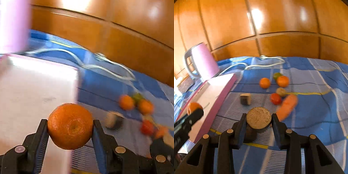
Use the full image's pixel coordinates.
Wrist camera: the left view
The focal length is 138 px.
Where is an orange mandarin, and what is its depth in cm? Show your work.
Pixel: (70, 126)
Opposite edges: (47, 126), (92, 126)
Size in the image = 92 − 47 = 45 px
Real size ≈ 3.6 cm
Depth = focal length × real size / size in the image = 138 × 3.6 / 45 = 11.0 cm
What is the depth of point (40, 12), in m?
0.507
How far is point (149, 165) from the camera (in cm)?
6.2
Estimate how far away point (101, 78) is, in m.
0.381
